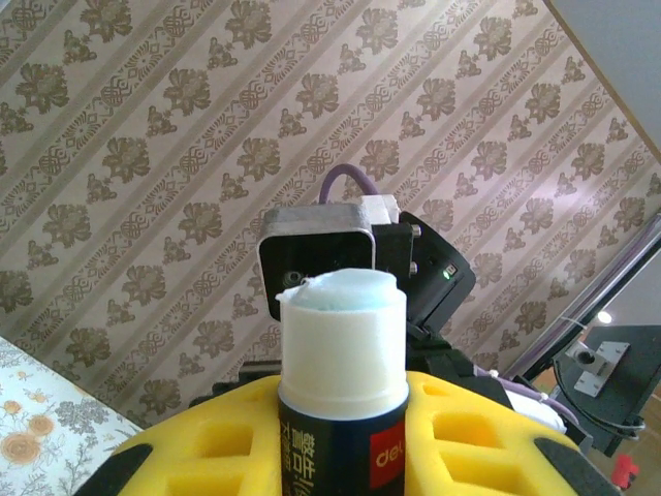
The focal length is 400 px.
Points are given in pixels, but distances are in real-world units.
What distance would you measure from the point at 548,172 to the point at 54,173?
80.4 centimetres

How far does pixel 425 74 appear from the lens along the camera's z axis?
25.41 inches

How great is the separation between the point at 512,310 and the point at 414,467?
0.77 metres

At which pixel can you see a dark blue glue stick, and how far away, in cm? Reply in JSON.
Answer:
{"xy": [341, 383], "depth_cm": 6.6}

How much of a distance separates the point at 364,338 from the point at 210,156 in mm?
603

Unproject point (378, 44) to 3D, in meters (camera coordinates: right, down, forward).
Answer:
(0.069, -0.318, 0.625)

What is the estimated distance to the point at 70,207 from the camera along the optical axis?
59.5 centimetres

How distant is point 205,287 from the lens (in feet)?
2.13

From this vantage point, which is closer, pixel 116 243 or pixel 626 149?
pixel 116 243

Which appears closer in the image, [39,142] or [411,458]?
[411,458]

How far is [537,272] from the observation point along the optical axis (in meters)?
0.75

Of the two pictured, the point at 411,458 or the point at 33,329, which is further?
the point at 33,329

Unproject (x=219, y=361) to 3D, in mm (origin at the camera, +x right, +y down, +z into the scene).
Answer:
(-193, 190, 677)

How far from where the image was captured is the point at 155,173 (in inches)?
23.86

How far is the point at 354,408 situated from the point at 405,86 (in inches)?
25.76

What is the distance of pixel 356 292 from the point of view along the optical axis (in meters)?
0.07

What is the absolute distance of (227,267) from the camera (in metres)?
0.65

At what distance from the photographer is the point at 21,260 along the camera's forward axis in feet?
1.96
